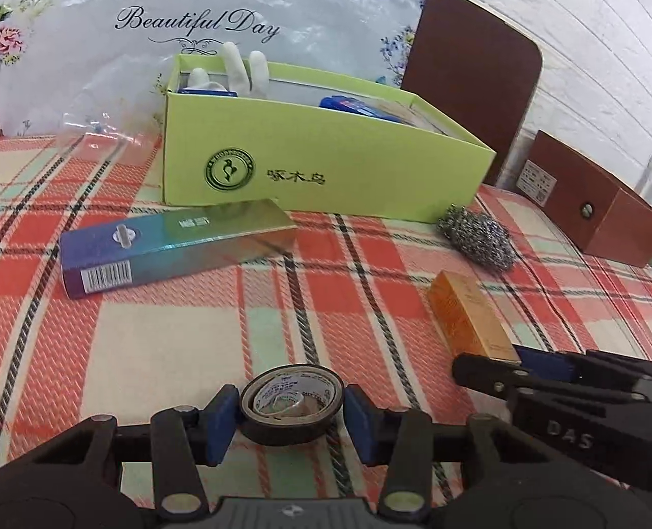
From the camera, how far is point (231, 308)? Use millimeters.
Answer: 200 mm
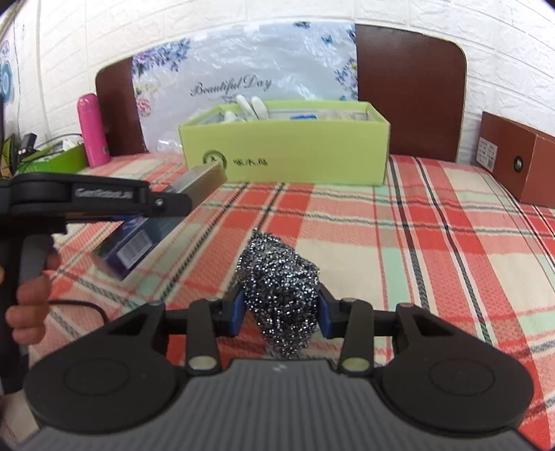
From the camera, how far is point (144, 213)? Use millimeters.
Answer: 132 mm
